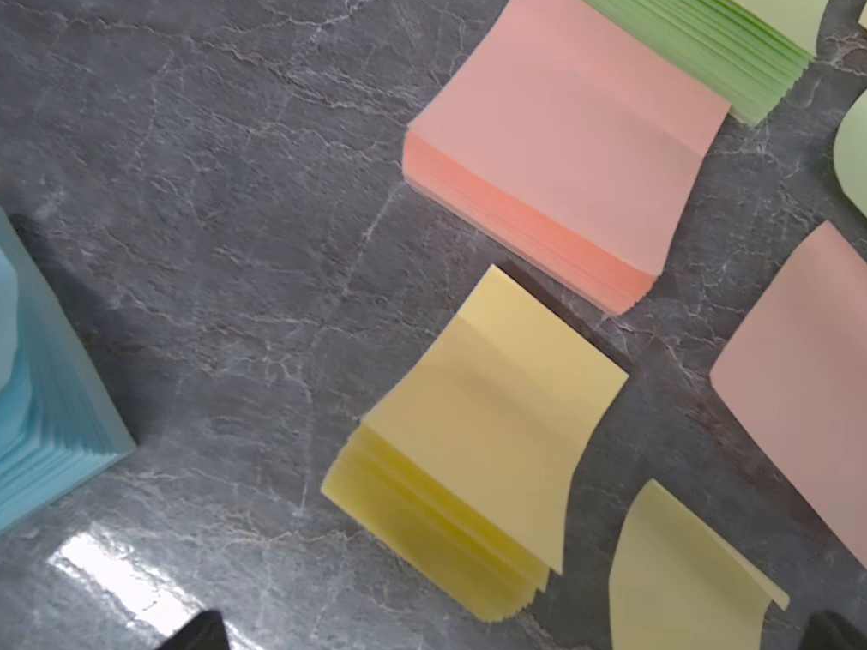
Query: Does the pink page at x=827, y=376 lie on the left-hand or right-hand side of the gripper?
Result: right
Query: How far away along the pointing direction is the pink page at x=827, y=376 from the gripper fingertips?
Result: 97 millimeters
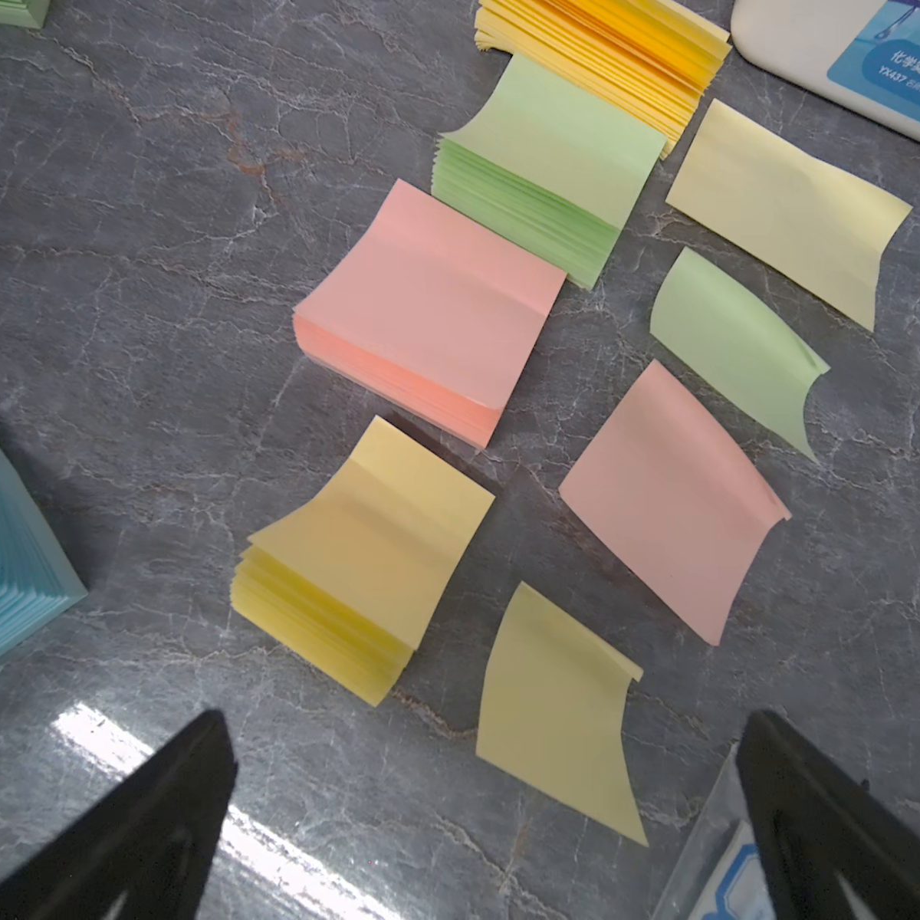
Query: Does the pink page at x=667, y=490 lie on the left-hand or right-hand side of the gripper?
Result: right
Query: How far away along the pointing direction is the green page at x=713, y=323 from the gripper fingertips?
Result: 158 millimeters
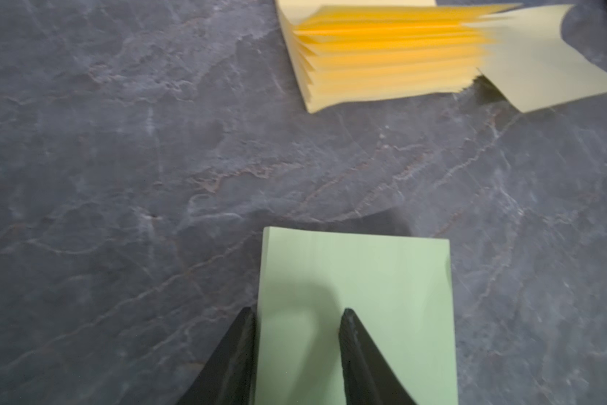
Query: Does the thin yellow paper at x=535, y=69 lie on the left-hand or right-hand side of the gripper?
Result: right
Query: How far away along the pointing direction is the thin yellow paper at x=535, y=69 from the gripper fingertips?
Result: 99 millimeters
